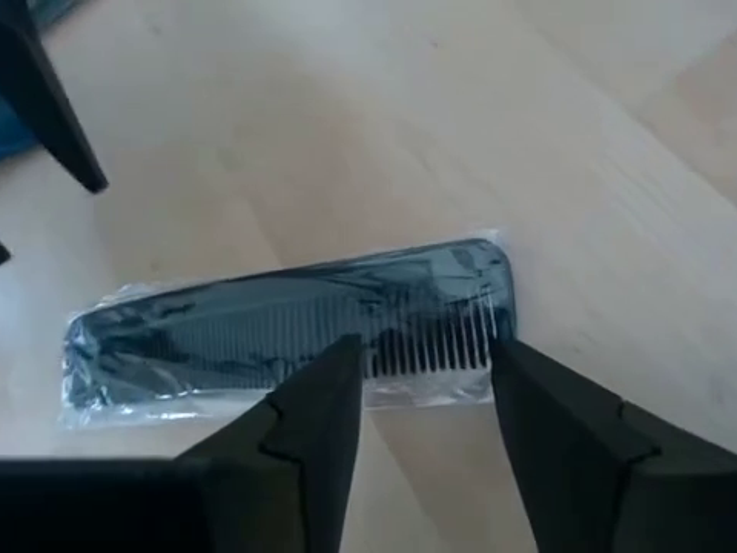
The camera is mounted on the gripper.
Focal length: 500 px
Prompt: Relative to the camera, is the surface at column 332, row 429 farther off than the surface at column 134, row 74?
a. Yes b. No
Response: b

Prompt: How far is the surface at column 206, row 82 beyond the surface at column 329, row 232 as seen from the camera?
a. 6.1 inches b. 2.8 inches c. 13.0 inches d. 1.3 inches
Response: d

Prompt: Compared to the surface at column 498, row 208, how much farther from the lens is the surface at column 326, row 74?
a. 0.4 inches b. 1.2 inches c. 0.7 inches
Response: b

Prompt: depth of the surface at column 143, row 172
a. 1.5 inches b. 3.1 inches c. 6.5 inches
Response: c

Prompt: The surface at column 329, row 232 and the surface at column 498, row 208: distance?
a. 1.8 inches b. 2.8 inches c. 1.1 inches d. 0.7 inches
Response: a

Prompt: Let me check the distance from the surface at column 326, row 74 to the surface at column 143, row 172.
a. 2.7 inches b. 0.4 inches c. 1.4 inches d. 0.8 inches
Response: a

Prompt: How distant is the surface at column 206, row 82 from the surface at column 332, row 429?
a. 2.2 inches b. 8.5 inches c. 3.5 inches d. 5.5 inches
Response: d

